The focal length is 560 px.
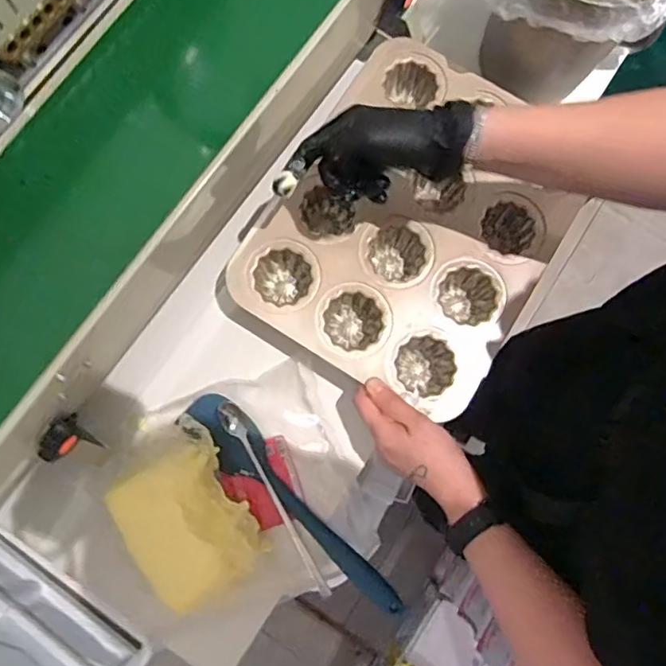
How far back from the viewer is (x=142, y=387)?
0.609 meters

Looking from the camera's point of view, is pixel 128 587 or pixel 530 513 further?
pixel 128 587

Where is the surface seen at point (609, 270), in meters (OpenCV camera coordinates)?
(0.602, -0.136, 1.223)

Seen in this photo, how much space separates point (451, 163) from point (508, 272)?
15.3cm

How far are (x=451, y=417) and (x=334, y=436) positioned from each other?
11.6cm

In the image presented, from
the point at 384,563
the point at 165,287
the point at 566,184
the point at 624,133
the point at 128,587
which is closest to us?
the point at 624,133

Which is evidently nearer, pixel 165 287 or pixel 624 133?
pixel 624 133

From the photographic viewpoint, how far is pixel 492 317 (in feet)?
1.724

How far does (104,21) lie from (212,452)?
38.6 cm

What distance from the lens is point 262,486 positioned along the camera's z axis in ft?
1.756

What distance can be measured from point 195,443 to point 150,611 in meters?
0.156

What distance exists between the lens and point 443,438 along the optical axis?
1.568 ft

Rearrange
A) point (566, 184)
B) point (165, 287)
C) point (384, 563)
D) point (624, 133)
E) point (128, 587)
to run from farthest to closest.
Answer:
point (384, 563)
point (165, 287)
point (128, 587)
point (566, 184)
point (624, 133)

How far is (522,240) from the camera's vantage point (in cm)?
56.0

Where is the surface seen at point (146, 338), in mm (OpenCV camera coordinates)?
(-208, 6, 625)

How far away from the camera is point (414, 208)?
54.4cm

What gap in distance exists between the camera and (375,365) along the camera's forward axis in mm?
510

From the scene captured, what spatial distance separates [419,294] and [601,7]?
269 mm

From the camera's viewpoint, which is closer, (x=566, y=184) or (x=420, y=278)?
(x=566, y=184)

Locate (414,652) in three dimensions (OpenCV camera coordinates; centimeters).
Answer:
(16.4, 63.7, 113.1)

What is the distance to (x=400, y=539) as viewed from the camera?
48.62 inches

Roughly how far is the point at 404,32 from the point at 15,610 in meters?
0.755

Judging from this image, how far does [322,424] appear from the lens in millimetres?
540
